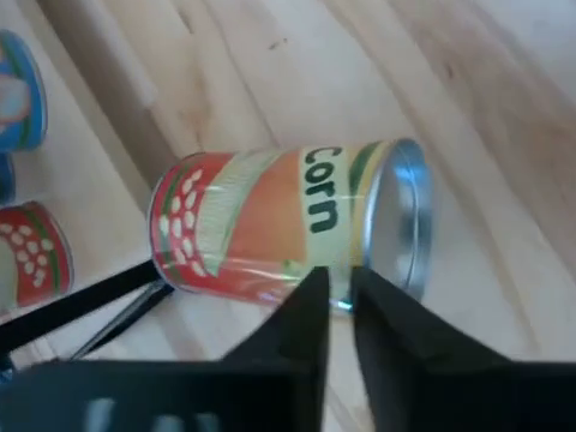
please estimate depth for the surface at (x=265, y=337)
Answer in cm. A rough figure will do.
7 centimetres
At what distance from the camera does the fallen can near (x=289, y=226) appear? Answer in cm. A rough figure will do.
12 centimetres
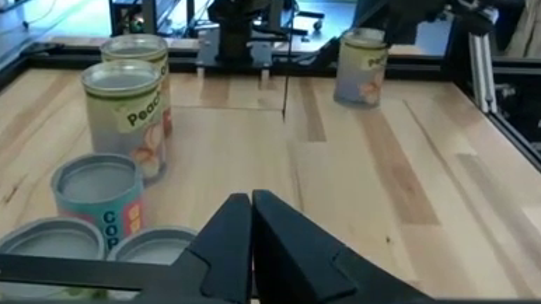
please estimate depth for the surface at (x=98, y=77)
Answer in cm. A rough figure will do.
37 centimetres
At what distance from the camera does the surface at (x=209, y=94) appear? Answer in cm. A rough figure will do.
69 centimetres
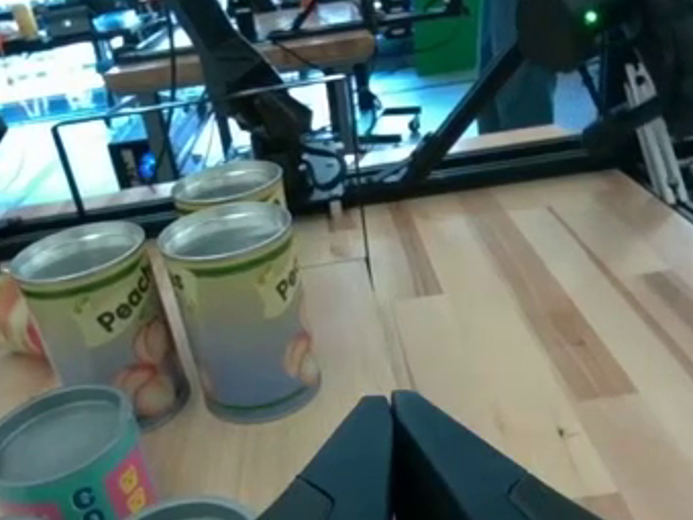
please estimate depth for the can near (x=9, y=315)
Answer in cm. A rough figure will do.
50 centimetres
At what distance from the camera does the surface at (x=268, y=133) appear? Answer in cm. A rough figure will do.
68 centimetres
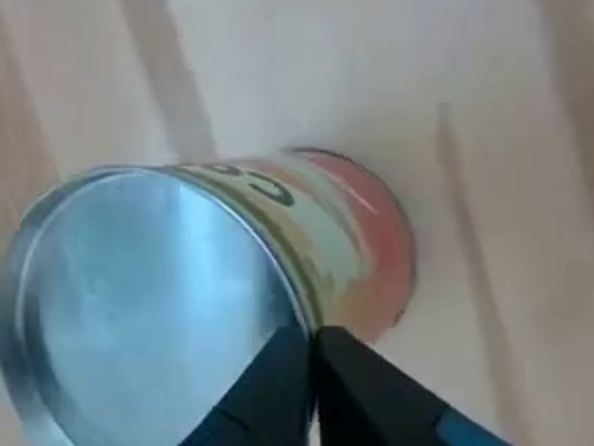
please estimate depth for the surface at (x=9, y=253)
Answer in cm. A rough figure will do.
12 centimetres
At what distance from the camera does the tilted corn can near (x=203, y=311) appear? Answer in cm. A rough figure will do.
12 centimetres
